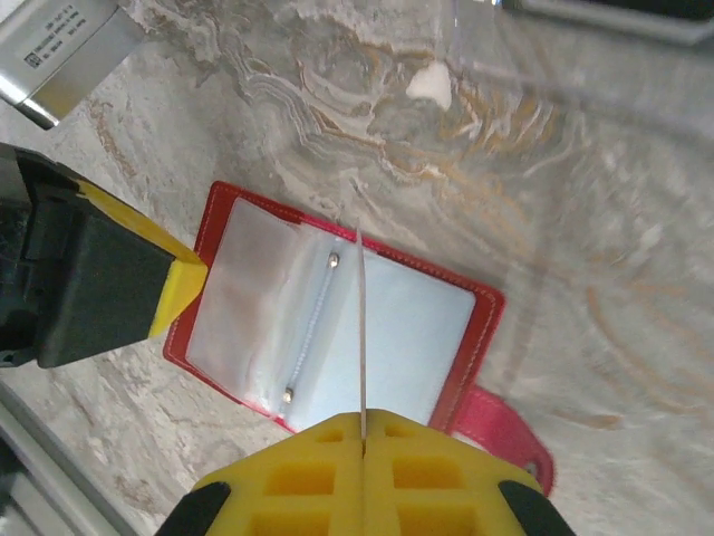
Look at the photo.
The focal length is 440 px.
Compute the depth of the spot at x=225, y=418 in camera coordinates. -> Estimated at 236 mm.
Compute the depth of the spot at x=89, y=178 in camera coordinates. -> Estimated at 280 mm.
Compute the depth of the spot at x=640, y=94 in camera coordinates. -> Estimated at 156 mm.
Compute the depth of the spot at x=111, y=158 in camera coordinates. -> Estimated at 272 mm.
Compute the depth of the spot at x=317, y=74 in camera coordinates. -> Estimated at 210 mm.
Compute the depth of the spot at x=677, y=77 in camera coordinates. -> Estimated at 151 mm.
